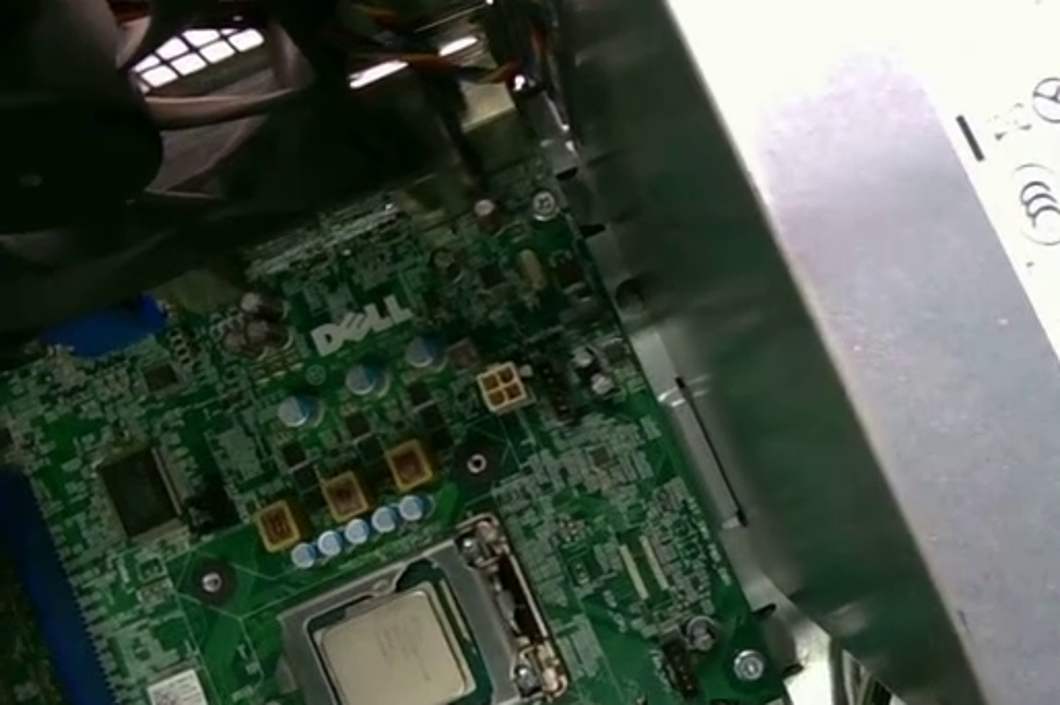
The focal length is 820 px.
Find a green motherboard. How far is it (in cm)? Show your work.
Pixel: (396, 572)
Edges: (97, 651), (666, 424)
Apparent size = √((666 − 97)² + (651 − 424)²) = 613 px
Real size ≈ 15.9 cm
Distance = focal length × real size ÷ apparent size = 820 × 15.9 ÷ 613 = 21.3 cm
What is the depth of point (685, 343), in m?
0.179
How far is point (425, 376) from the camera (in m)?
0.215
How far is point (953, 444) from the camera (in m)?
0.074
